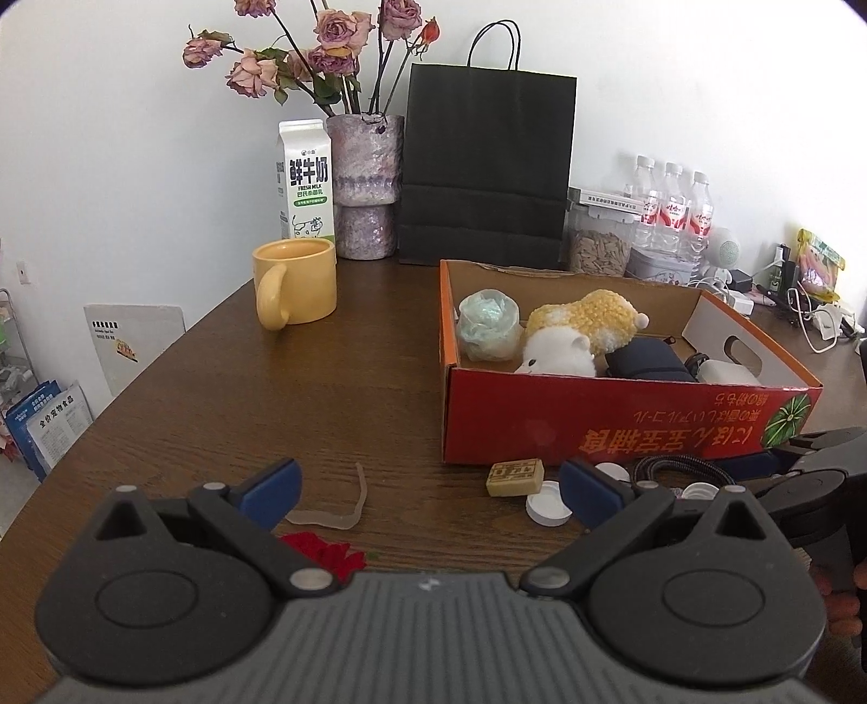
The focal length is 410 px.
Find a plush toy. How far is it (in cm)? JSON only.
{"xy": [603, 316], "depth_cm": 31.3}
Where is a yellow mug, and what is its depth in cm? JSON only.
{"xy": [293, 272], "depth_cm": 39.5}
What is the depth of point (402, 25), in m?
0.393
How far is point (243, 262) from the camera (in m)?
0.772
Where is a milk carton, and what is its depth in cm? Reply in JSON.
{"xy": [305, 143], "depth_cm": 50.2}
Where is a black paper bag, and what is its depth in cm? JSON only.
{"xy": [489, 138], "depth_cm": 53.3}
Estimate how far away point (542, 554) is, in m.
0.198
